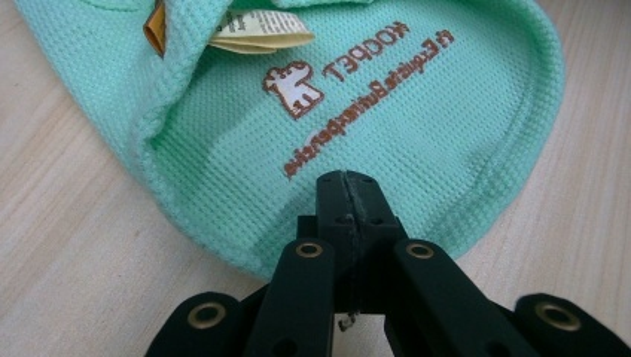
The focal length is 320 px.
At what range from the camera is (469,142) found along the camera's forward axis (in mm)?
127

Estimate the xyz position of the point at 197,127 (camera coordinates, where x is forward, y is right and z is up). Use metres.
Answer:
(0.099, -0.037, 0.016)

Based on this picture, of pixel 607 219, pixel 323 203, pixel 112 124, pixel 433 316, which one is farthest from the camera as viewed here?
pixel 607 219

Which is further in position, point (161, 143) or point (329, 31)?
point (329, 31)

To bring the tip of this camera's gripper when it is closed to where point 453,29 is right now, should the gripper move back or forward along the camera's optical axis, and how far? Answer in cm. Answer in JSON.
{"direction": "forward", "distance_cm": 2.9}

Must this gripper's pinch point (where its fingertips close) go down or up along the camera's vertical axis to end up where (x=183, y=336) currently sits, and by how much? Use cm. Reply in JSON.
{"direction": "down", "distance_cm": 1.7}

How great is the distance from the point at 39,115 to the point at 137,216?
0.175 ft

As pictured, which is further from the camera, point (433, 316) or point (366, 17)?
point (366, 17)

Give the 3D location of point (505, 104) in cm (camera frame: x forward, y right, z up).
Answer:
(13.5, 8.0, 3.1)

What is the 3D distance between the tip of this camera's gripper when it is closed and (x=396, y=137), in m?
0.031

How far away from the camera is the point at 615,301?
0.115 metres

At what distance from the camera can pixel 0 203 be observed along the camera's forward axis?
0.339 ft

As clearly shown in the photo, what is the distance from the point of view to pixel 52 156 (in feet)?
0.361

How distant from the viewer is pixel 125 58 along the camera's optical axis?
0.343ft

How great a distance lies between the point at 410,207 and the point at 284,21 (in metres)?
0.071

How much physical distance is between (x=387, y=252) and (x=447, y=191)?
0.059 metres

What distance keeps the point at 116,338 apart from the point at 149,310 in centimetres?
1.1

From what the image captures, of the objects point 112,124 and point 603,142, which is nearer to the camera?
point 112,124

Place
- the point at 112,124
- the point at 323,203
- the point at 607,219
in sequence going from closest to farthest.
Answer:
the point at 323,203 → the point at 112,124 → the point at 607,219

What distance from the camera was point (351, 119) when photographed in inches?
4.30

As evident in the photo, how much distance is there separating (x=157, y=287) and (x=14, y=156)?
0.068m

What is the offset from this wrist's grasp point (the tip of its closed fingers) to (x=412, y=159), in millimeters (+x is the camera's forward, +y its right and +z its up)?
(6, 27, 14)

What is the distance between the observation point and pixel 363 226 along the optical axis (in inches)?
2.84

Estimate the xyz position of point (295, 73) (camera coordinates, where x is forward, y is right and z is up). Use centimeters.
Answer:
(11.5, -0.7, 3.8)

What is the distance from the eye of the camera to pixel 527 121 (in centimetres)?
13.3

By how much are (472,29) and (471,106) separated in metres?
0.039

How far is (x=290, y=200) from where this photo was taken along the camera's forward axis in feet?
0.316
